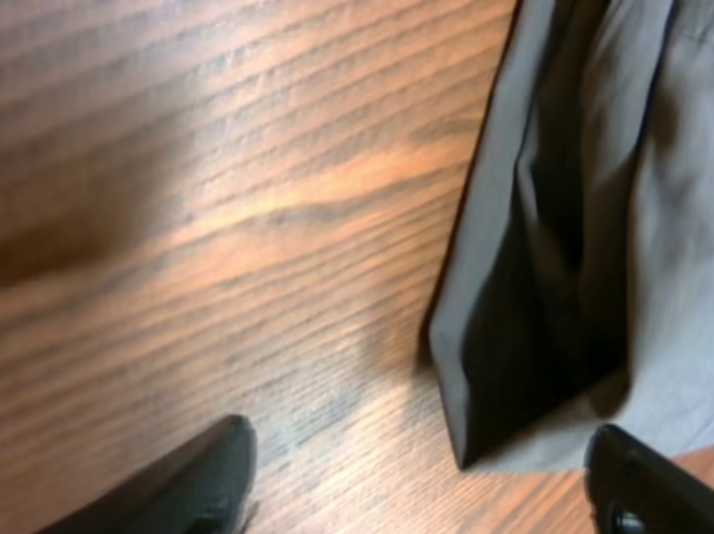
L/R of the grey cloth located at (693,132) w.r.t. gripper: right
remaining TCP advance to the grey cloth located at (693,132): 7.7 cm
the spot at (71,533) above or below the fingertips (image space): below
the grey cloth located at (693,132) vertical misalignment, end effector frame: up: 4.6 cm
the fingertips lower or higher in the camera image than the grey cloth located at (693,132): lower
